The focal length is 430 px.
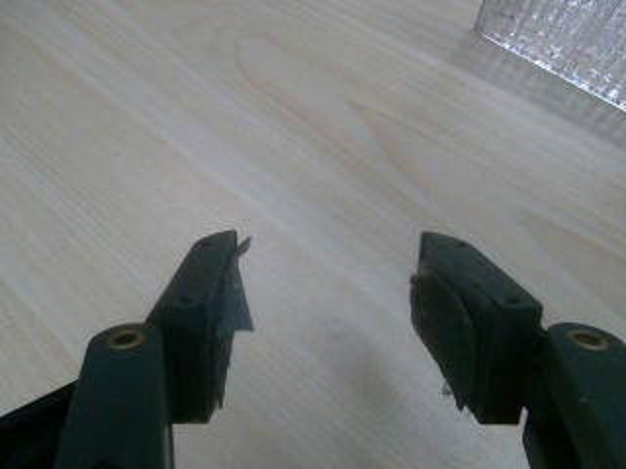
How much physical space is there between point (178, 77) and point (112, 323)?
121 millimetres

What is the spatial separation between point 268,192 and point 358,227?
0.039m

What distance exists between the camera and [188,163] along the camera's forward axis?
0.176m

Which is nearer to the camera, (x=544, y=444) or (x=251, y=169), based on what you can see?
(x=544, y=444)

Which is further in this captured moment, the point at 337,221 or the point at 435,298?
the point at 337,221

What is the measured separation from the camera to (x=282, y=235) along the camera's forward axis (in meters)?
0.162

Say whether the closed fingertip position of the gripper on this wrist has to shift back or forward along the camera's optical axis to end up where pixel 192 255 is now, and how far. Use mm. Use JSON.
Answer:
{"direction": "back", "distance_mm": 24}

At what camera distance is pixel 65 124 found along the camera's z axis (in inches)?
7.27

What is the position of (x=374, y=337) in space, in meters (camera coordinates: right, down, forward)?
(0.021, 0.035, 0.145)

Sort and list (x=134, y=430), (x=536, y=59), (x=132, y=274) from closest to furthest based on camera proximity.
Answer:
1. (x=134, y=430)
2. (x=132, y=274)
3. (x=536, y=59)

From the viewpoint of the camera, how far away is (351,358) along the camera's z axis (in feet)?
0.464

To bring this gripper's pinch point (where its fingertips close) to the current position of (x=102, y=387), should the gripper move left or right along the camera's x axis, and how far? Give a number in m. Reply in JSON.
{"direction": "left", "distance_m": 0.031}

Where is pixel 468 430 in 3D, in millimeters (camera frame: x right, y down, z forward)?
(47, 60, 132)

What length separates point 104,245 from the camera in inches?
6.20

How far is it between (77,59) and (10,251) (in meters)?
0.106

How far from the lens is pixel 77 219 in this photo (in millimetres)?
163

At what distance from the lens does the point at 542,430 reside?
0.219ft

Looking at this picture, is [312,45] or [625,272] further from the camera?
[312,45]

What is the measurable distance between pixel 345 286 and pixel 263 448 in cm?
5.9

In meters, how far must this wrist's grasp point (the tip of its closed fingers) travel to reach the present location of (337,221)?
0.055

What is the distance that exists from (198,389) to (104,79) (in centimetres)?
18.2

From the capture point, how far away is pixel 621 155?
18.2 cm

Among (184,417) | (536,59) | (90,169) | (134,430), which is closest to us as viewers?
(134,430)

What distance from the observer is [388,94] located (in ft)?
0.645

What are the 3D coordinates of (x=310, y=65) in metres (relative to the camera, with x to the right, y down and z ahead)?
(-0.002, -0.082, 0.205)

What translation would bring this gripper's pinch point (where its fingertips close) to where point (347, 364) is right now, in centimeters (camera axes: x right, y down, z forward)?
(0.9, 3.4, 2.8)

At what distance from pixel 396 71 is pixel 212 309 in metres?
0.168
